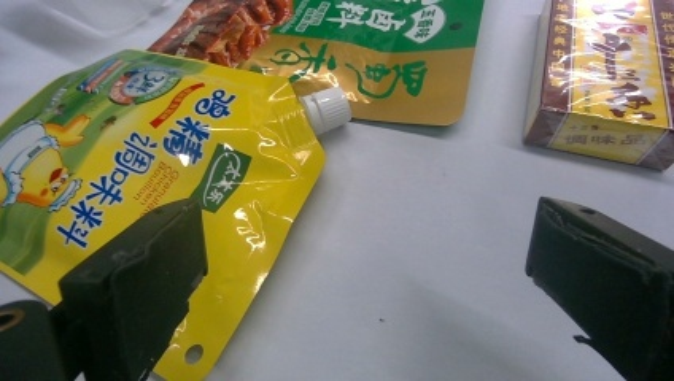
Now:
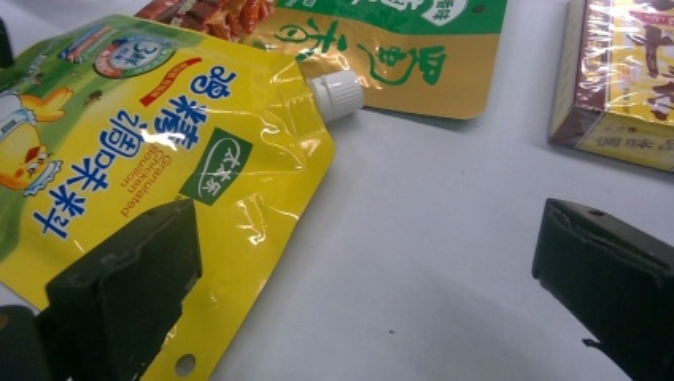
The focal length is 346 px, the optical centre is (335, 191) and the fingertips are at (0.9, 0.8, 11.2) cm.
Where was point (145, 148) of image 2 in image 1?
[155, 165]
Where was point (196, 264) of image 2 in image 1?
[202, 262]
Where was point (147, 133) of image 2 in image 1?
[157, 151]
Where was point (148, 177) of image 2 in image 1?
[158, 190]
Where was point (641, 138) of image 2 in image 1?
[604, 135]
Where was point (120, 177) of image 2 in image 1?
[133, 191]
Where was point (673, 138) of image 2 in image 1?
[631, 133]
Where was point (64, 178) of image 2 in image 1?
[84, 194]
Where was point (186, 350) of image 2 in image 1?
[195, 341]
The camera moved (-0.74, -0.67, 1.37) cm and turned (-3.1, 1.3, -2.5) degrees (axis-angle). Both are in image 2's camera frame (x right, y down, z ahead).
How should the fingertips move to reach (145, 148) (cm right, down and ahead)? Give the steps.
Same point in image 1: (155, 165)
Lens distortion: small
Without the rotation = (155, 165) rotated by (3.1, -1.3, 2.5) degrees = (145, 137)
Parallax in y = 137 - 148 = -11 px
Pixels from centre = 137 - 191 = -54 px
Depth = (focal length · move down - pixels from centre · move ahead) / parallax = (346 · (-0.67) - (-54) · 1.37) / (-11) = (-231.82 - (-73.98)) / (-11) = -157.84 / (-11) = 14.3 cm
Right of the camera = (x - centre x) · depth / focal length = (145 - 335) · 14.3 / 346 = -7.9 cm
Down from the camera = (y - centre y) · depth / focal length = (148 - 191) · 14.3 / 346 = -1.8 cm
Offset = (right, down, depth) - fingertips = (-7.9, -1.8, 14.3) - (0.9, 0.8, 11.2) = (-8.8, -2.6, 3.1) cm
Would closing now pinch that exact spot? no
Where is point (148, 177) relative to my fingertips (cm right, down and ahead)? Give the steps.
Same point in image 1: (158, 190)
Lens distortion: small
Without the rotation = (158, 190) rotated by (3.1, -1.3, 2.5) degrees = (148, 163)
Parallax in y = 163 - 177 = -14 px
Pixels from centre = 163 - 191 = -28 px
Depth = (focal length · move down - pixels from centre · move ahead) / parallax = (346 · (-0.67) - (-28) · 1.37) / (-14) = (-231.82 - (-38.36)) / (-14) = -193.46 / (-14) = 13.8 cm
Right of the camera = (x - centre x) · depth / focal length = (148 - 335) · 13.8 / 346 = -7.5 cm
Down from the camera = (y - centre y) · depth / focal length = (177 - 191) · 13.8 / 346 = -0.6 cm
Offset = (right, down, depth) - fingertips = (-7.5, -0.6, 13.8) - (0.9, 0.8, 11.2) = (-8.4, -1.4, 2.6) cm
Would closing now pinch that exact spot? no
